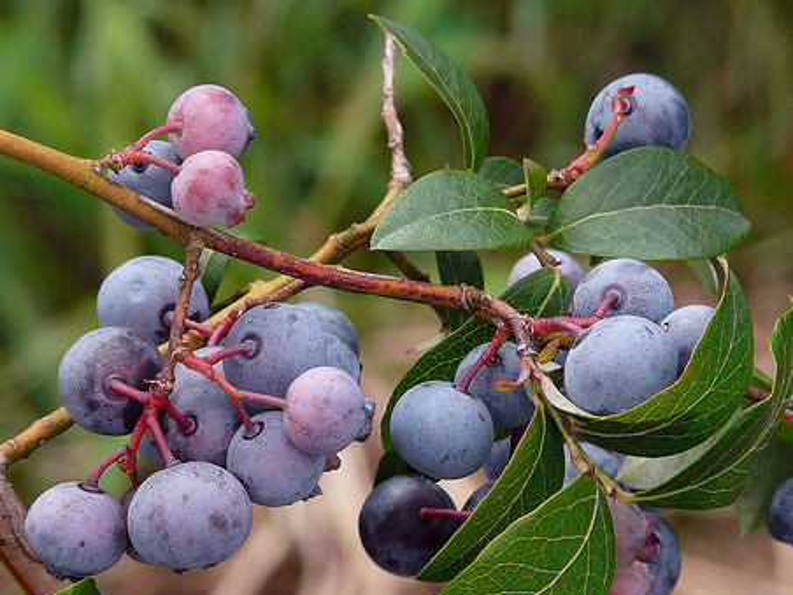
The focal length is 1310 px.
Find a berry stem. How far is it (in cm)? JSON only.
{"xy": [572, 322], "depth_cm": 15.5}
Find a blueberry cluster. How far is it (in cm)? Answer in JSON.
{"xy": [197, 425], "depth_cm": 15.3}
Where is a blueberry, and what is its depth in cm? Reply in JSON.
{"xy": [188, 516], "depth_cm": 14.3}
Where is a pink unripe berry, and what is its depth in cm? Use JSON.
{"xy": [327, 411], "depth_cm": 14.4}
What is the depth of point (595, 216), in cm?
17.0
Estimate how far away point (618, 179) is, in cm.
17.1
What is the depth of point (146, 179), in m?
0.164
